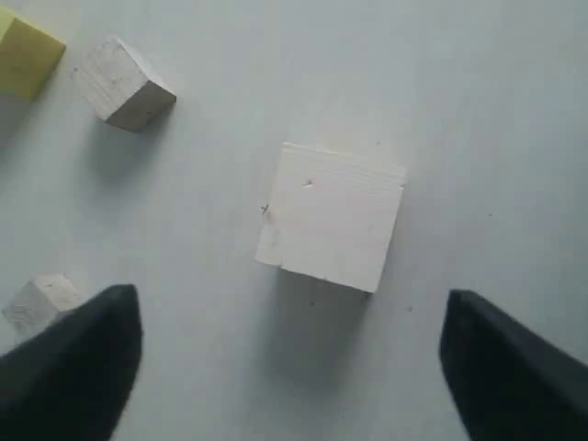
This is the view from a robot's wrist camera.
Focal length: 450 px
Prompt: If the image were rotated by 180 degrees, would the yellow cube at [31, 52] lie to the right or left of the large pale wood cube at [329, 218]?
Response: right

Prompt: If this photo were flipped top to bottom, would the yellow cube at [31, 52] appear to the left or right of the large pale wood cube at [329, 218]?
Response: left

